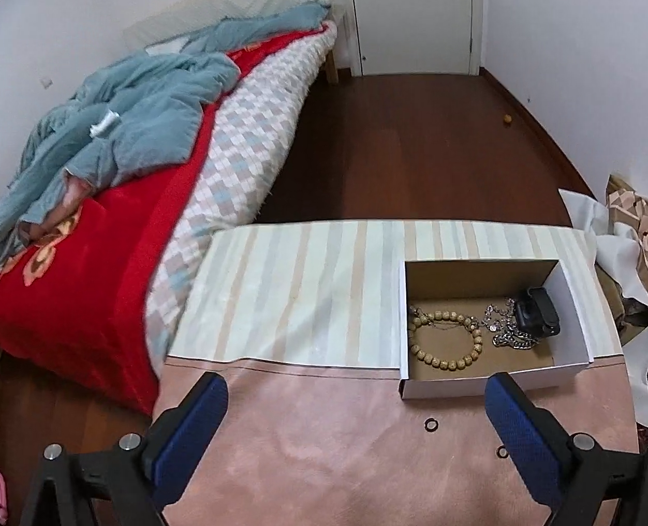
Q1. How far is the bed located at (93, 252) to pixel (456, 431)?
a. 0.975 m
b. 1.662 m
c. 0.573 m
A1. c.

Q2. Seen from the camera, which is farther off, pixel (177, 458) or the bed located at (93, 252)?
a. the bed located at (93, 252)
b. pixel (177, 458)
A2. a.

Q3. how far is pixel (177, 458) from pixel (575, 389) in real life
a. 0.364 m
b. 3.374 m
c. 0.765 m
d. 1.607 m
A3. a.

